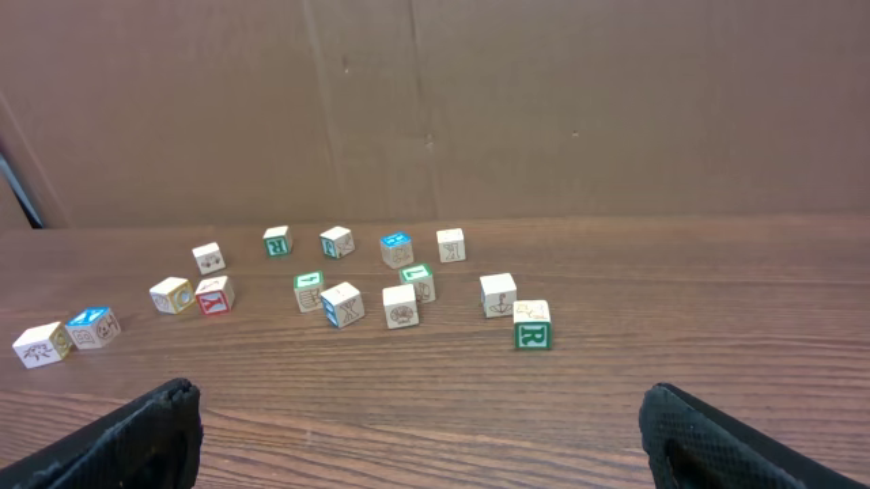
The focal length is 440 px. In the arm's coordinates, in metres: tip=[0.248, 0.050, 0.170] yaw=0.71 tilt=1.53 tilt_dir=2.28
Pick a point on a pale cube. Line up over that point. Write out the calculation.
Pale cube: at (400, 296)
Where the gripper would land: below the image
Error right in the image ≈ -0.049 m
Error up in the image ≈ 0.278 m
Image right, in the arm's axes = (cos(yaw), sin(yaw)) = (cos(0.71), sin(0.71)) = (0.758, 0.652)
Image up, in the arm's axes = (-sin(yaw), cos(yaw)) = (-0.652, 0.758)
Move = error right × image right + error up × image up = -0.049 × (0.758, 0.652) + 0.278 × (-0.652, 0.758) = (-0.218, 0.179) m
Goal = tip + move = (0.248, 0.050) + (-0.218, 0.179) = (0.030, 0.229) m
Distance to move = √((-0.218)² + 0.179²) = 0.282 m
Lined up before the move (within 0.02 m)? 0.282 ≥ 0.02, so no
